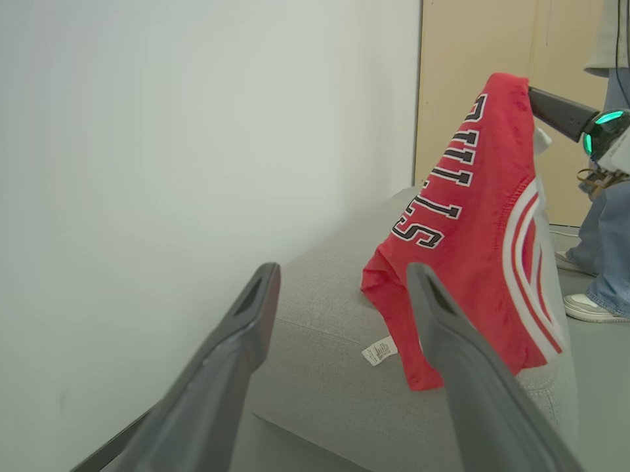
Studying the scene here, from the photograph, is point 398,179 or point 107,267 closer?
point 107,267

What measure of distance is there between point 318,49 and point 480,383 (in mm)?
1211

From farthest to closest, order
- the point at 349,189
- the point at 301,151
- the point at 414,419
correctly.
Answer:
the point at 349,189, the point at 301,151, the point at 414,419

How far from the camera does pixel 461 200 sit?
27.7cm

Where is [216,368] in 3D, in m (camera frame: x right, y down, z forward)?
(-0.021, 0.029, 0.069)

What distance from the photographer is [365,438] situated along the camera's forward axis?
0.47 meters

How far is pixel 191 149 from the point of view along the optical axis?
30.03 inches

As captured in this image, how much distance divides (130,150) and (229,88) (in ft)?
0.97

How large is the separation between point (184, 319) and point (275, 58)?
75.4 cm

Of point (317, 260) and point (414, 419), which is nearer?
point (414, 419)

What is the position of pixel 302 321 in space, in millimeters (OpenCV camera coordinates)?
(-20, 143, 524)

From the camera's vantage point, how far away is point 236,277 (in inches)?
36.43

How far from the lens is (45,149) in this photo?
1.813 ft

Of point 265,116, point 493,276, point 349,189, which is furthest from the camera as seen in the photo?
point 349,189

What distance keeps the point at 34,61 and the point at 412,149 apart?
1.82 m

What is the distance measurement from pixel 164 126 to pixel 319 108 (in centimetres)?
58.2

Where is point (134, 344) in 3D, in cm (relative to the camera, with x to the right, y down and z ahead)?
(-39.1, 23.7, 70.9)

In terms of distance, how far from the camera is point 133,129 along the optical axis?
65.8 cm

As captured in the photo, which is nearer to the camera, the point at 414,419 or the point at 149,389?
the point at 414,419

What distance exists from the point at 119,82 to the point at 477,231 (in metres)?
0.68

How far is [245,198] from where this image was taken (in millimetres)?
912

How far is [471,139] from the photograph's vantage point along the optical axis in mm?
267

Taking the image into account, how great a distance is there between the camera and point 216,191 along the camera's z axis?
0.83 meters
